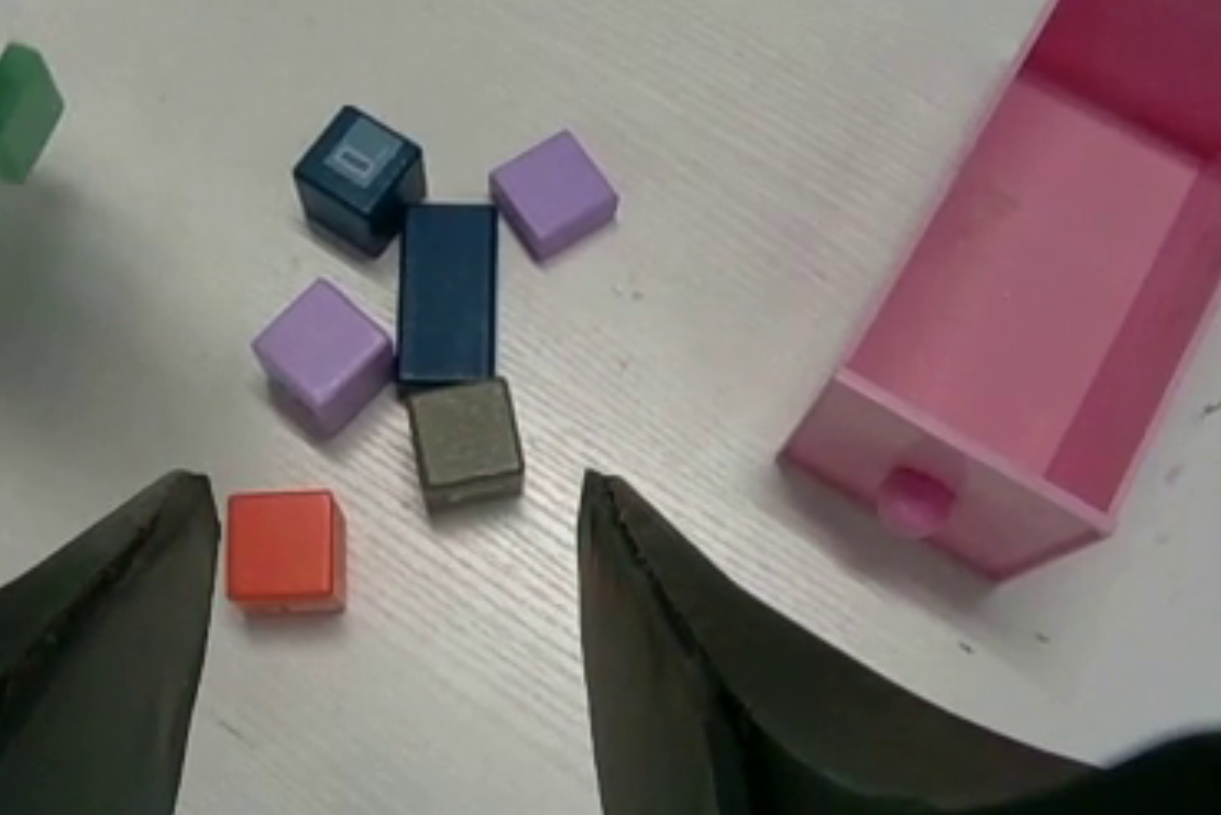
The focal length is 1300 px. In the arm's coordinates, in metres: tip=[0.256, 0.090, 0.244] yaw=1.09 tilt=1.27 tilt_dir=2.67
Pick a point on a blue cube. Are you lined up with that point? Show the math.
Blue cube: at (358, 176)
Spot straight below the gripper: (450, 724)
Error right in the picture ≈ -0.029 m
Error up in the picture ≈ 0.157 m
Picture right, in the arm's axes = (cos(yaw), sin(yaw)) = (cos(1.09), sin(1.09)) = (0.462, 0.887)
Picture up, in the arm's axes = (-sin(yaw), cos(yaw)) = (-0.887, 0.462)
Move = error right × picture right + error up × picture up = -0.029 × (0.462, 0.887) + 0.157 × (-0.887, 0.462) = (-0.153, 0.047) m
New position = tip + move = (0.256, 0.090) + (-0.153, 0.047) = (0.103, 0.137) m
Length of the move = √((-0.153)² + 0.047²) = 0.160 m
Lined up (within 0.02 m)? 0.160 ≥ 0.02, so no
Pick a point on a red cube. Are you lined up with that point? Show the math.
Red cube: at (285, 549)
Spot straight below the gripper: (450, 724)
Error right in the picture ≈ -0.045 m
Error up in the picture ≈ 0.043 m
Picture right, in the arm's axes = (cos(yaw), sin(yaw)) = (cos(1.09), sin(1.09)) = (0.462, 0.887)
Picture up, in the arm's axes = (-sin(yaw), cos(yaw)) = (-0.887, 0.462)
Move = error right × picture right + error up × picture up = -0.045 × (0.462, 0.887) + 0.043 × (-0.887, 0.462) = (-0.059, -0.020) m
New position = tip + move = (0.256, 0.090) + (-0.059, -0.020) = (0.197, 0.070) m
Length of the move = √((-0.059)² + (-0.020)²) = 0.062 m
Lined up (within 0.02 m)? 0.062 ≥ 0.02, so no
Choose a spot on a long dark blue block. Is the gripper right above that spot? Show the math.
Long dark blue block: at (450, 288)
Spot straight below the gripper: (450, 724)
Error right in the picture ≈ -0.002 m
Error up in the picture ≈ 0.127 m
Picture right, in the arm's axes = (cos(yaw), sin(yaw)) = (cos(1.09), sin(1.09)) = (0.462, 0.887)
Picture up, in the arm's axes = (-sin(yaw), cos(yaw)) = (-0.887, 0.462)
Move = error right × picture right + error up × picture up = -0.002 × (0.462, 0.887) + 0.127 × (-0.887, 0.462) = (-0.114, 0.057) m
New position = tip + move = (0.256, 0.090) + (-0.114, 0.057) = (0.142, 0.147) m
Length of the move = √((-0.114)² + 0.057²) = 0.127 m
Lined up (within 0.02 m)? 0.127 ≥ 0.02, so no
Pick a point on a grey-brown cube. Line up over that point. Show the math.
Grey-brown cube: at (466, 443)
Spot straight below the gripper: (450, 724)
Error right in the picture ≈ 0.005 m
Error up in the picture ≈ 0.073 m
Picture right, in the arm's axes = (cos(yaw), sin(yaw)) = (cos(1.09), sin(1.09)) = (0.462, 0.887)
Picture up, in the arm's axes = (-sin(yaw), cos(yaw)) = (-0.887, 0.462)
Move = error right × picture right + error up × picture up = 0.005 × (0.462, 0.887) + 0.073 × (-0.887, 0.462) = (-0.062, 0.038) m
New position = tip + move = (0.256, 0.090) + (-0.062, 0.038) = (0.194, 0.128) m
Length of the move = √((-0.062)² + 0.038²) = 0.073 m
Lined up before moving (within 0.02 m)? 0.073 ≥ 0.02, so no
